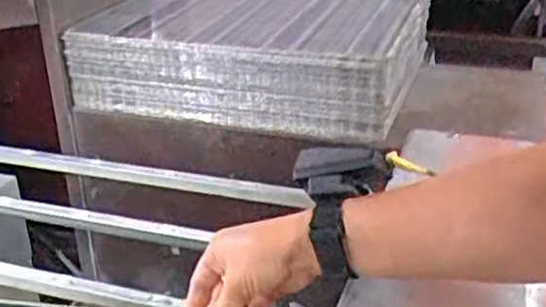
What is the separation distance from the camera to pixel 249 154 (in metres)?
0.937

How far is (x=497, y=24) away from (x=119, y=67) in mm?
1744

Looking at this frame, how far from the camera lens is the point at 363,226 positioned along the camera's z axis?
50.4 cm

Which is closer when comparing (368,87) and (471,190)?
(471,190)

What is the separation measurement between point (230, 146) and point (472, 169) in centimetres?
50.0

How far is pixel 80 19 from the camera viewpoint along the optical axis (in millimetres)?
1040

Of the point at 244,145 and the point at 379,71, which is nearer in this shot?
the point at 379,71

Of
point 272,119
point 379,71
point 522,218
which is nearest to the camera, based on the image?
point 522,218

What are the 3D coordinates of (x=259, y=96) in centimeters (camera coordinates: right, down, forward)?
(-1.7, -7.2, 89.9)

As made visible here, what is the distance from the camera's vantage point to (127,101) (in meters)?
0.993

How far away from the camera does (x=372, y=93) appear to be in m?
0.842

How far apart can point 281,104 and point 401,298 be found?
16.22 inches

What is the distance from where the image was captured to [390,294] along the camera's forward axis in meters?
0.533

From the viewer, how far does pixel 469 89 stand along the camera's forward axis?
1.074 m

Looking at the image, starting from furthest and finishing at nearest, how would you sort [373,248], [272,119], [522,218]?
[272,119], [373,248], [522,218]

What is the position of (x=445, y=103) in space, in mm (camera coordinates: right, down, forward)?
(245, -70, 1019)

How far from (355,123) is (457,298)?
368 mm

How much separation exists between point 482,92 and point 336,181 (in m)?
0.628

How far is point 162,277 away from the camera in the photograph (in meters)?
1.231

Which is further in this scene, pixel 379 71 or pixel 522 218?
pixel 379 71

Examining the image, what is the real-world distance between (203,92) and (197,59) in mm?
45

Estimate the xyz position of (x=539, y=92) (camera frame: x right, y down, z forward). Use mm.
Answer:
(403, -93, 1090)

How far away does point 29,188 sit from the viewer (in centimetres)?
110.0
